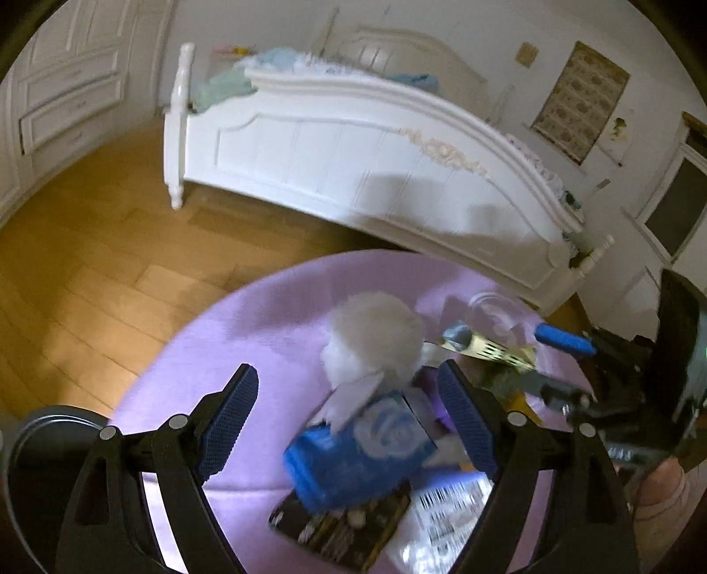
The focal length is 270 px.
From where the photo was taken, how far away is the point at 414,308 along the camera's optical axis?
24.1 cm

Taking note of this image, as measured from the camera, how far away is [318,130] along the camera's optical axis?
29.80 inches

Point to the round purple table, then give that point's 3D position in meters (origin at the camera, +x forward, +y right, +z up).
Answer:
(230,336), at (0.164, -0.076, -0.026)

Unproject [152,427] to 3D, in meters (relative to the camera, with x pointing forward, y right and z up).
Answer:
(0.109, -0.109, -0.073)

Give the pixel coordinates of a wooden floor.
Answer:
(89, 274)

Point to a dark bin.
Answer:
[40, 433]

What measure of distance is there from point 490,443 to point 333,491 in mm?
86

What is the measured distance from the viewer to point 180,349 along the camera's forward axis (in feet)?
0.473

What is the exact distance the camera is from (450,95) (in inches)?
80.37

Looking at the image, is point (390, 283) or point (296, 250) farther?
point (296, 250)

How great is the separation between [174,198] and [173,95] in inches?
18.19

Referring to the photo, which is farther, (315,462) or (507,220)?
(507,220)

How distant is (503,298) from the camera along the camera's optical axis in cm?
30.6

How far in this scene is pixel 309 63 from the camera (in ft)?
2.114

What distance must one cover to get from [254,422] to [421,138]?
2.880ft

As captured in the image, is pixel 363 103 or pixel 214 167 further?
pixel 214 167

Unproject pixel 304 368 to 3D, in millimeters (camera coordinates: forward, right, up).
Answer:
(171, -28, -47)

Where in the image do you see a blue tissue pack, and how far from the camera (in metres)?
[363, 455], 0.121 metres

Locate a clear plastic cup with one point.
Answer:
(495, 318)

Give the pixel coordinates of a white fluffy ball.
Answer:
(376, 340)

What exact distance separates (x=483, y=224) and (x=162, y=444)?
111.4 cm

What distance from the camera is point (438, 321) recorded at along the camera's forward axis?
24.3 cm

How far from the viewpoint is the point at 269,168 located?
34.55 inches
